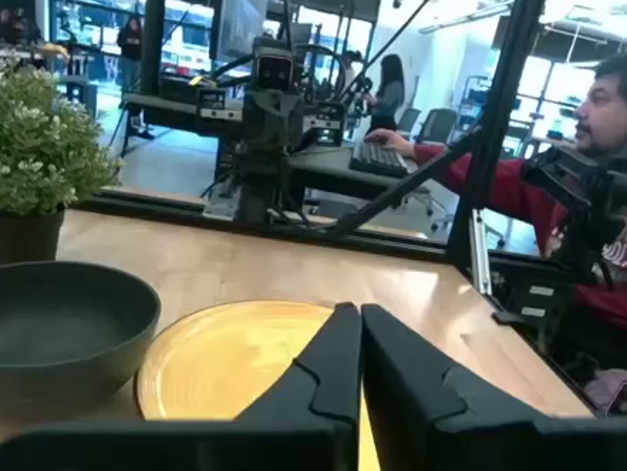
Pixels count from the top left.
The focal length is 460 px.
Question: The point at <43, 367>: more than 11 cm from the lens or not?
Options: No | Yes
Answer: Yes

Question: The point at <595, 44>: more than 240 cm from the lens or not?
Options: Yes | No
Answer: Yes

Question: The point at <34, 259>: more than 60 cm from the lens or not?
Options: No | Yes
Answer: No

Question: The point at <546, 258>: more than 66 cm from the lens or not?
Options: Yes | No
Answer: Yes

